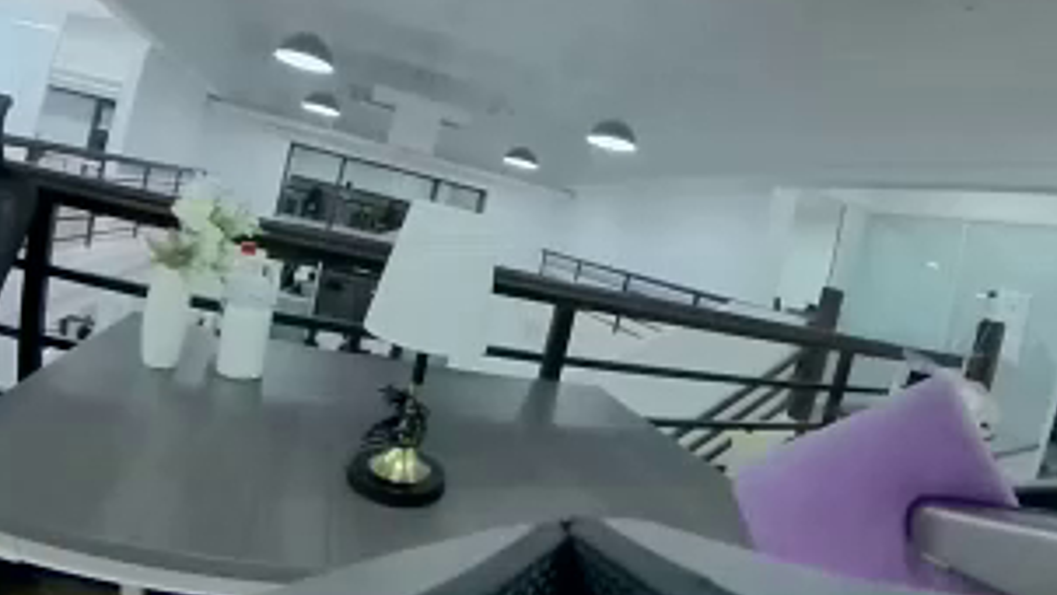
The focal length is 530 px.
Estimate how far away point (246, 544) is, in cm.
43.6
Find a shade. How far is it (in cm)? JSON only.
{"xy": [435, 295], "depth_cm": 60.9}
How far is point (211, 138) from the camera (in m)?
5.985
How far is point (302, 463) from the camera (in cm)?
63.0
